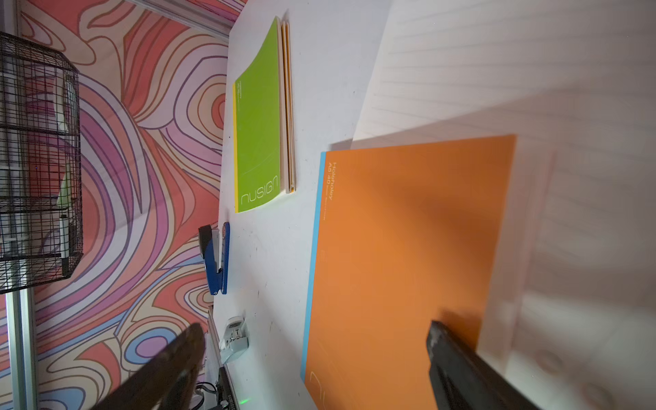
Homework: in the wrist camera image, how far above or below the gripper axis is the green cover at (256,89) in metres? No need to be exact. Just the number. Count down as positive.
-0.08
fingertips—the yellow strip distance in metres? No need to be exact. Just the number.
0.37
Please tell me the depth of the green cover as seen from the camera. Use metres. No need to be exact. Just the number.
0.33
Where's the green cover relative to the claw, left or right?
left
